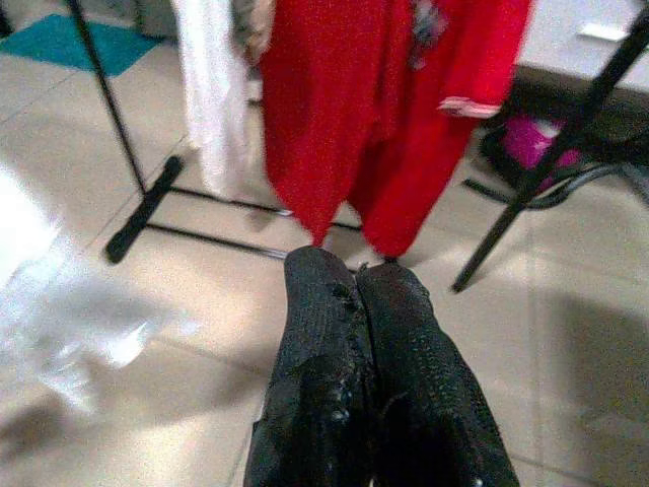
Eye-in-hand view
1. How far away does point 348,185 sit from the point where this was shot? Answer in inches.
About 28.9in.
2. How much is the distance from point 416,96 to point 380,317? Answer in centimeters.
About 58.9cm.
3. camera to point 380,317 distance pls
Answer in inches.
About 2.7in.
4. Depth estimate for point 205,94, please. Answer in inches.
About 28.3in.
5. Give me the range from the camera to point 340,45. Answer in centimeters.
About 53.6cm.
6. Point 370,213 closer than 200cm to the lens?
Yep.
